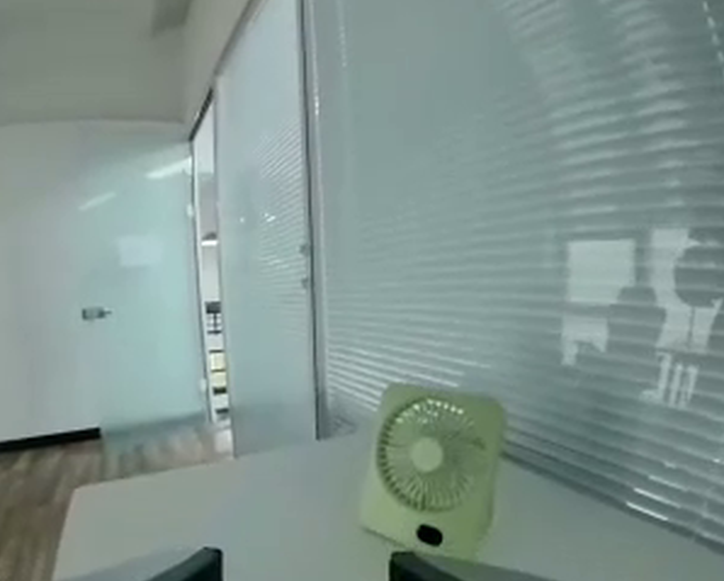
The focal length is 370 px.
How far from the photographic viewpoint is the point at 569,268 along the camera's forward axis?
18.02 inches

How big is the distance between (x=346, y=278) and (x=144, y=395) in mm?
1950

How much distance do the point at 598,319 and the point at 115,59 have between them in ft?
10.071

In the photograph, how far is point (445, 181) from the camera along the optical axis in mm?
627

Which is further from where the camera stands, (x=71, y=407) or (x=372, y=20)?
(x=71, y=407)

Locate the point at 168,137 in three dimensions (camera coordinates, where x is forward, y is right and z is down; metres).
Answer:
(2.296, -1.285, -1.097)

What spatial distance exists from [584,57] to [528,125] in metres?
0.117

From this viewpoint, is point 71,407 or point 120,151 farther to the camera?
point 120,151

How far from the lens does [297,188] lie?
3.452 feet

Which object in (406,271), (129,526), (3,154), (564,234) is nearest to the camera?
(129,526)

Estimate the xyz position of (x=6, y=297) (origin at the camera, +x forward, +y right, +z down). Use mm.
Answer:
(1593, -2054, -53)

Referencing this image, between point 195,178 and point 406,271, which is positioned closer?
point 406,271

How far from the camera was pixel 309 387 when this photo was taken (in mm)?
1017

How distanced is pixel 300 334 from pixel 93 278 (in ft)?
5.593

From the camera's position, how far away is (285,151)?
3.651 feet

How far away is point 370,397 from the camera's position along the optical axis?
81.3cm

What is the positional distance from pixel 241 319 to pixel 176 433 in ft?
3.945

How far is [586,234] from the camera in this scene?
43.8 cm

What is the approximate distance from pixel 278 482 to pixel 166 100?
2816mm

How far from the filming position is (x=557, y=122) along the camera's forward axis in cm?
45.8

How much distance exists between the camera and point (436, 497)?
303mm

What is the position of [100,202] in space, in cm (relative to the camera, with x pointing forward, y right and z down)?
(198.7, -160.3, -61.0)

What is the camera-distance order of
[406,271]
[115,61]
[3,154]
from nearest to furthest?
1. [406,271]
2. [3,154]
3. [115,61]
